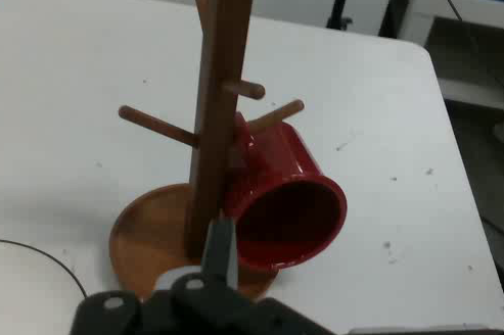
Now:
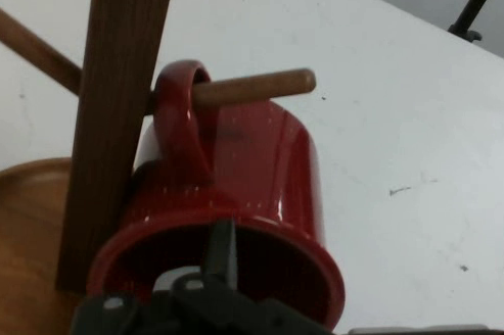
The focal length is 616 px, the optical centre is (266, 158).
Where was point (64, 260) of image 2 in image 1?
[192, 238]
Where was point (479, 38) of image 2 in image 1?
[350, 20]
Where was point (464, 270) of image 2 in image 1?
[394, 180]
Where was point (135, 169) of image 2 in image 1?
[220, 176]
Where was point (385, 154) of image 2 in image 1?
[325, 127]
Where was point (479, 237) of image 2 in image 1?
[397, 158]
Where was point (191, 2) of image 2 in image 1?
[161, 67]
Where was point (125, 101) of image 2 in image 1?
[222, 143]
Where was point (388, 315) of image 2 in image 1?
[362, 217]
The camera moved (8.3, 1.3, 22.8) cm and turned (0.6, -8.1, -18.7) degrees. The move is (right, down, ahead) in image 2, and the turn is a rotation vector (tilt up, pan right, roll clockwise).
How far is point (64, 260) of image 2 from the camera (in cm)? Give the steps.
Same point in image 1: (192, 238)
Lens distortion: small
Corrected for the turn = (192, 238) rotated by (-0.6, 8.1, 18.7) degrees = (255, 230)
Parallax in x = 255 - 64 = 191 px
Pixels from centre = 255 - 266 = -11 px
Depth = (focal length · move right - pixels from centre · move ahead) / parallax = (616 · 8.3 - (-11) · 22.8) / 191 = (5112.8 - (-250.8)) / 191 = 5363.6 / 191 = 28.1 cm
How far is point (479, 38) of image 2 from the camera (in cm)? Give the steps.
Same point in image 1: (350, 20)
Lens distortion: small
Corrected for the turn = (350, 20) rotated by (-0.6, 8.1, 18.7) degrees = (480, 72)
Parallax in y = 72 - 38 = 34 px
Pixels from centre = 72 - 158 = -86 px
Depth = (focal length · move down - pixels from centre · move ahead) / parallax = (616 · 1.3 - (-86) · 22.8) / 34 = (800.8 - (-1960.8)) / 34 = 2761.6 / 34 = 81.2 cm
